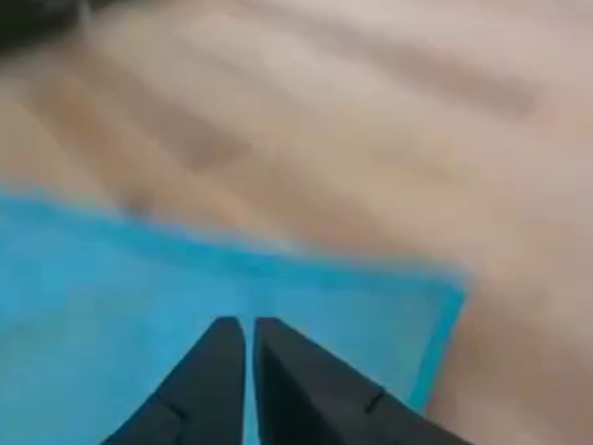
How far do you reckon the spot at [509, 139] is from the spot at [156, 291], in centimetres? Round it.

17 centimetres

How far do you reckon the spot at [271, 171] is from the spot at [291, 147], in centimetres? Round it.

2 centimetres

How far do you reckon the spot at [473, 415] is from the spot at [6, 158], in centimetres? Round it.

28 centimetres

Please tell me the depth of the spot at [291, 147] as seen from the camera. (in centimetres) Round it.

31 centimetres

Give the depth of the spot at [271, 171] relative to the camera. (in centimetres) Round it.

29 centimetres

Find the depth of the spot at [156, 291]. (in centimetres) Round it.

24 centimetres

